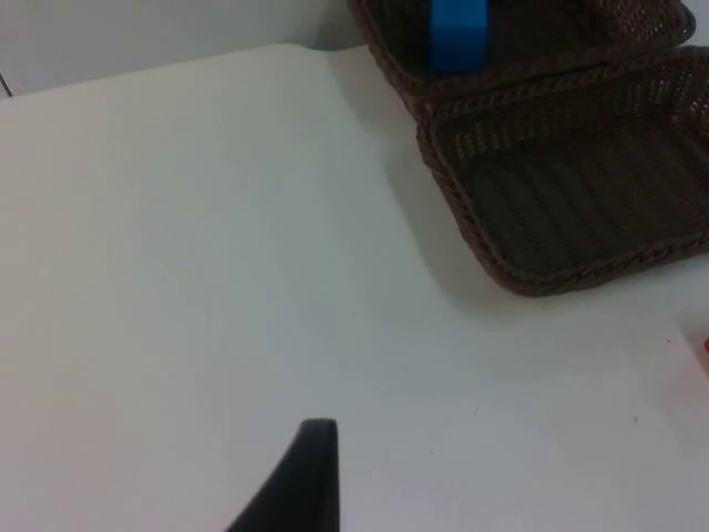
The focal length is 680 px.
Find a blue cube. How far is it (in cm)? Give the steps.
Location: (459, 21)
Opposite edges: (431, 37), (485, 37)
Size in pixels = 485 - 431 = 54 px
Physical size: about 4.8 cm
Depth = focal length * physical size / size in pixels = 680 * 4.8 / 54 = 60.4 cm
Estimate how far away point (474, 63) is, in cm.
63.3
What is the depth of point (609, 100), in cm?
59.3
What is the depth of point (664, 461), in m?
0.46
